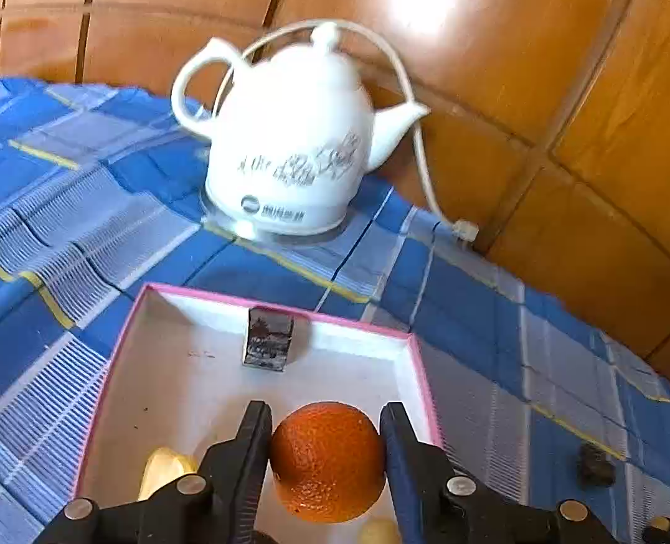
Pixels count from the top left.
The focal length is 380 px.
**Question:** Depth difference? point (436, 338) vs. point (267, 398).
**Answer:** about 3.9 in

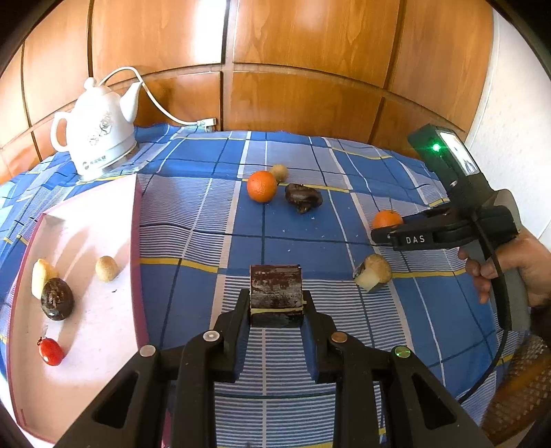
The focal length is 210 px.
**Question:** Depth difference? point (180, 149) vs. point (286, 232).
**Answer:** about 4.3 in

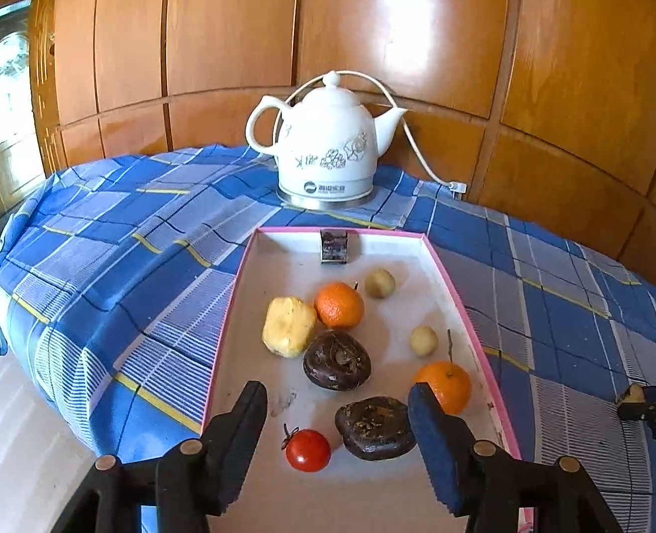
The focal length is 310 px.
**Question:** Depth difference? point (456, 212) vs. point (243, 358).
**Answer:** about 9.8 in

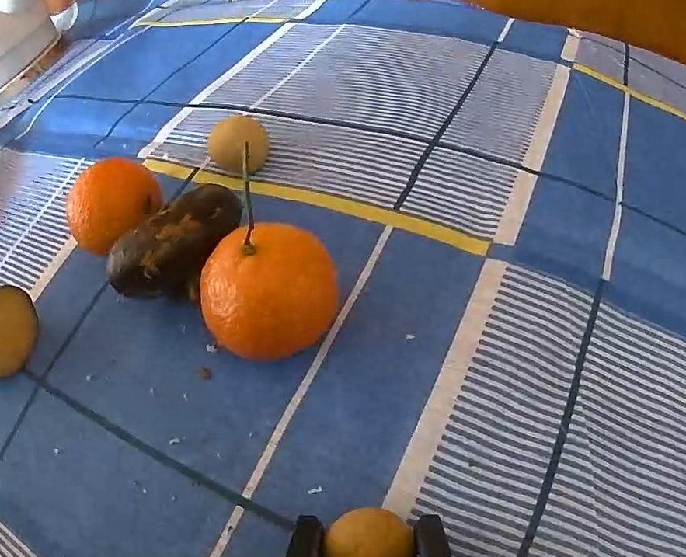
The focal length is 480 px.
**Question:** Depth difference? point (447, 181) vs. point (163, 439).
**Answer:** about 1.9 in

